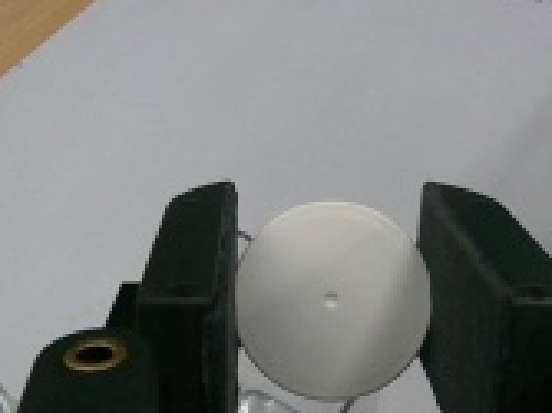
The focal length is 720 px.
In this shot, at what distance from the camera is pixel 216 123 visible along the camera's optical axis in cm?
40.1

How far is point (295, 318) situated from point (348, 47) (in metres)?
0.366

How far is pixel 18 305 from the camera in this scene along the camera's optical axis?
32.8 cm

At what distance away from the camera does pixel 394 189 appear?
35.7 centimetres

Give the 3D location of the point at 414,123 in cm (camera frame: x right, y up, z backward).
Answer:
(7.4, 4.3, -38.7)

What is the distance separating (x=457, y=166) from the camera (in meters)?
0.364

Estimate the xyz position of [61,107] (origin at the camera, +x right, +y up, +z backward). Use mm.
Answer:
(-123, 56, -419)

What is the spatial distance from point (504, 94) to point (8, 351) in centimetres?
28.5

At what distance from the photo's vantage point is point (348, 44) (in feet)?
1.427

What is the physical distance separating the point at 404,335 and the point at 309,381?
0.013m

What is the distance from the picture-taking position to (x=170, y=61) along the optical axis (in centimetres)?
44.0

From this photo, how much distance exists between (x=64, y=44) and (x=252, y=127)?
0.147 meters

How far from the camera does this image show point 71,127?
16.07 inches

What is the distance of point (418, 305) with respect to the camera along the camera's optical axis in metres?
0.086

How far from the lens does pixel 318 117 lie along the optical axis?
15.60 inches

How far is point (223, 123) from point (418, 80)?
0.366ft

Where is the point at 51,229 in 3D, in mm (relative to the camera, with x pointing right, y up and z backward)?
(-112, -12, -359)

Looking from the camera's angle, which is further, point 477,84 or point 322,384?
point 477,84

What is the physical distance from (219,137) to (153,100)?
0.169ft
